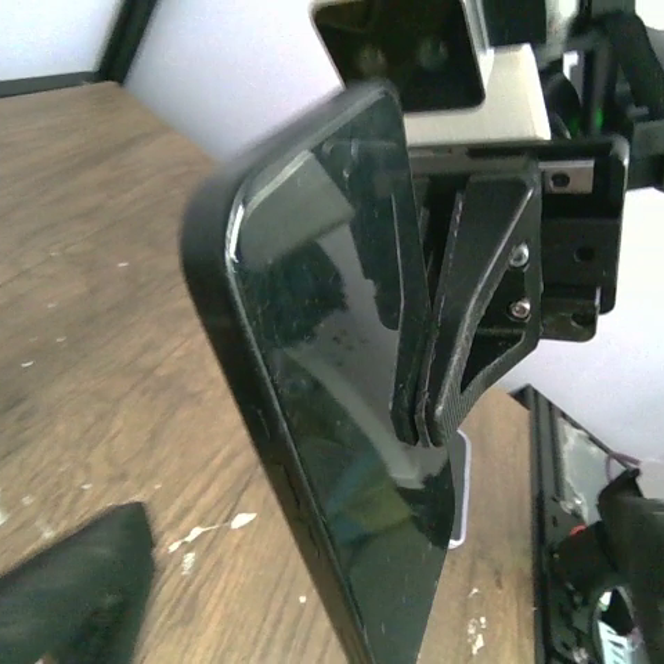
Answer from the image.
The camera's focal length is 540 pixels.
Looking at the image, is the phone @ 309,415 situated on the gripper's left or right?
left
